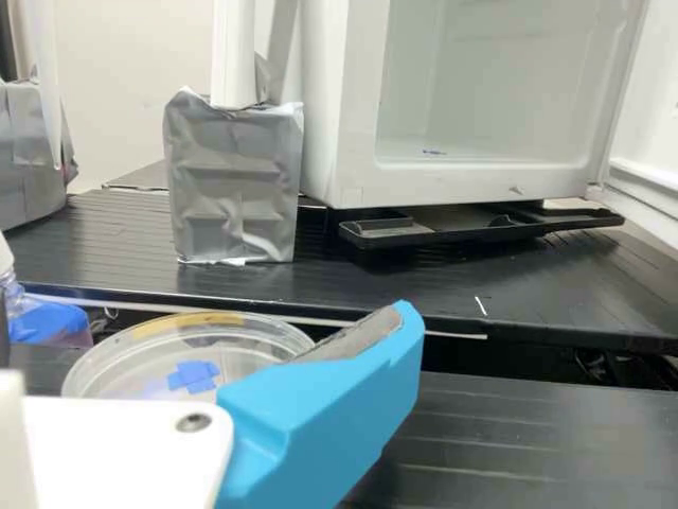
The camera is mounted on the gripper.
The distance between the lens and the spot at (108,58) is 41.0 inches.
From the viewpoint of this photo, the spot at (216,163) is 12.9 inches away.
Comparing how far the spot at (594,154) and the spot at (173,337) are from the camera, the nearer is the spot at (173,337).
The range from the camera to the spot at (331,31) is 13.1 inches.
Along the camera's viewing axis, the spot at (65,65) is 41.4 inches out.
